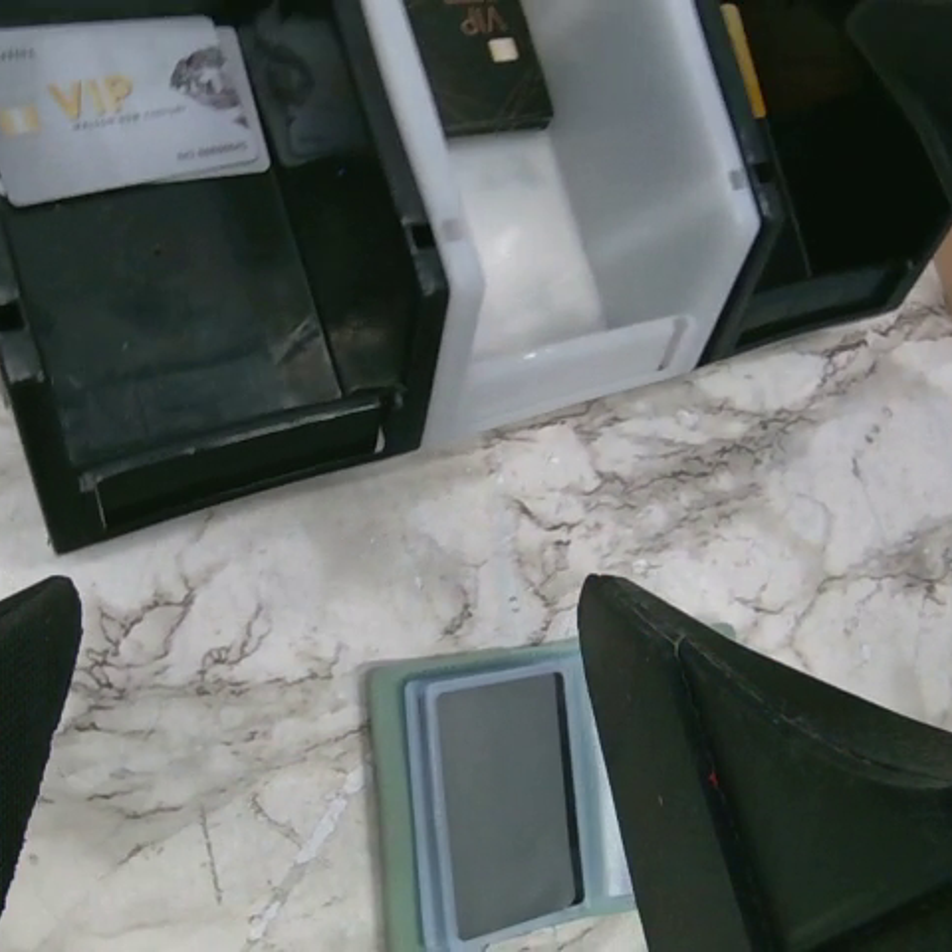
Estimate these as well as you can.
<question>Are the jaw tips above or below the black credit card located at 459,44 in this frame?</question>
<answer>below</answer>
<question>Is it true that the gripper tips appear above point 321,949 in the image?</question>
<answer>yes</answer>
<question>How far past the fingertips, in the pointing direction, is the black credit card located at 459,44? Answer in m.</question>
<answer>0.260 metres</answer>
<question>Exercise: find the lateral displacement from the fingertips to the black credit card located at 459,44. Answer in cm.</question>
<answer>right: 4.4 centimetres</answer>
